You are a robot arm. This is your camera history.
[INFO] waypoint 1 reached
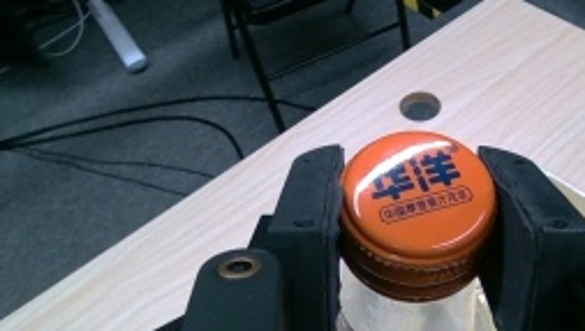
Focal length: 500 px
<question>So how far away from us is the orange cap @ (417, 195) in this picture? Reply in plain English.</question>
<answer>Along the camera's viewing axis, the orange cap @ (417, 195) is 8.8 cm out.</answer>
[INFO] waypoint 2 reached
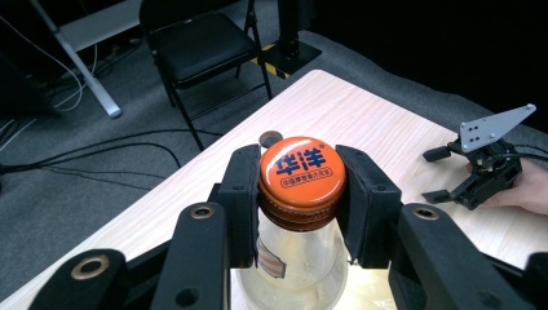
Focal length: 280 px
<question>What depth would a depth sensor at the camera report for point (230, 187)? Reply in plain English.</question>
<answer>Point (230, 187) is at a depth of 7.7 cm.</answer>
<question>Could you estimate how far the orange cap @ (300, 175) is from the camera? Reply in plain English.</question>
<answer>From the lens, the orange cap @ (300, 175) is about 9.0 cm away.</answer>
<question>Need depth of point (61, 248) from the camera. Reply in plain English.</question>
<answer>Along the camera's viewing axis, point (61, 248) is 115.4 cm out.</answer>
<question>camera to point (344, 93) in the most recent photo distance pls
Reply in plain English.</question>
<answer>From the look of it, point (344, 93) in the most recent photo is 64.2 cm from the camera.</answer>
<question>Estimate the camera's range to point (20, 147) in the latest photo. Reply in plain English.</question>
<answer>The z-distance from the camera to point (20, 147) in the latest photo is 153.2 cm.</answer>
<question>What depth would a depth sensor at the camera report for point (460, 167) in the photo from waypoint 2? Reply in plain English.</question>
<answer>Relative to the camera, point (460, 167) in the photo from waypoint 2 sits at a depth of 50.2 cm.</answer>
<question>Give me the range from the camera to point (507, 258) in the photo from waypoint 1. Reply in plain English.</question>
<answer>Point (507, 258) in the photo from waypoint 1 is at a depth of 8.2 cm.</answer>
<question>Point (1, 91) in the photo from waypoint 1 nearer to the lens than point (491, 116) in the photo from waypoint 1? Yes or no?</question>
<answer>no</answer>
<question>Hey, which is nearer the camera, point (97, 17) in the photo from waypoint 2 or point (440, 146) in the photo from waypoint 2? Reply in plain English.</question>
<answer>Measured from the camera, the closer of point (97, 17) in the photo from waypoint 2 and point (440, 146) in the photo from waypoint 2 is point (440, 146) in the photo from waypoint 2.</answer>
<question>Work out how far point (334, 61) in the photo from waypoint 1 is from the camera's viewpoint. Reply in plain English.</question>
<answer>The photo places point (334, 61) in the photo from waypoint 1 at a depth of 161.4 cm.</answer>
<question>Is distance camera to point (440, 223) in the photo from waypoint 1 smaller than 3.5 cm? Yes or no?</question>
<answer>no</answer>
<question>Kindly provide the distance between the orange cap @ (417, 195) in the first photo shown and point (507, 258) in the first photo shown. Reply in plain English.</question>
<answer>Straight-line distance, the orange cap @ (417, 195) in the first photo shown to point (507, 258) in the first photo shown: 1.9 cm.</answer>
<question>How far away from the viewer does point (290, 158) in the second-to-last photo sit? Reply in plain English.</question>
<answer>The z-distance from the camera to point (290, 158) in the second-to-last photo is 58.3 cm.</answer>
